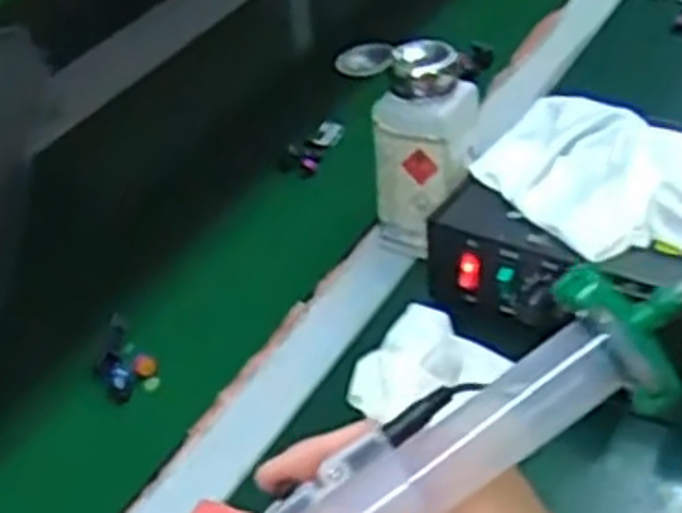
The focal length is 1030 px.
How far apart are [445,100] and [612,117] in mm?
115

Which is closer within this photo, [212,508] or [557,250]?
[212,508]

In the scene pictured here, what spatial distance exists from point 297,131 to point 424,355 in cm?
134.2

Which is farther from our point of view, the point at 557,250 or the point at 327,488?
the point at 557,250

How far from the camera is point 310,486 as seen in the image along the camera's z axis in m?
0.333

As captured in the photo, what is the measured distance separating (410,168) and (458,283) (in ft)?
0.248

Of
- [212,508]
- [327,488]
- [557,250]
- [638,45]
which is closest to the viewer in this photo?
[327,488]

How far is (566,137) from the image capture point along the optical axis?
635 millimetres

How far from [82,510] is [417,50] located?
42.6 cm

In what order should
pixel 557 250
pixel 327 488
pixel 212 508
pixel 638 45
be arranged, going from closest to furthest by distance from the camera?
pixel 327 488, pixel 212 508, pixel 557 250, pixel 638 45

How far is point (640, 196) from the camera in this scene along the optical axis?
1.852ft

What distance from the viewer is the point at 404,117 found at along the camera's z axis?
23.60 inches

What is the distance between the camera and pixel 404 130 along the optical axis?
604 mm

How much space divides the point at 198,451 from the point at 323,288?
0.518 feet

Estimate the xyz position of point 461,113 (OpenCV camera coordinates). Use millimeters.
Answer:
(70, -82, 611)

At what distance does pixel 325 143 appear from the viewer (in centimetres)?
78.2

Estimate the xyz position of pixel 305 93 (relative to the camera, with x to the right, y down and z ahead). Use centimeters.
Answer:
(-6.2, -27.4, 177.0)

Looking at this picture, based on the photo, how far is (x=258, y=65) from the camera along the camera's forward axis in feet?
5.379

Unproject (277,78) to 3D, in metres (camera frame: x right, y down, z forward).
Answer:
(-0.104, -0.287, 1.697)

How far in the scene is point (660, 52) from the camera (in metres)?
0.897

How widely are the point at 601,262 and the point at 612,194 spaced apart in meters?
0.051

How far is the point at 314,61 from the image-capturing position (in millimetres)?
1705
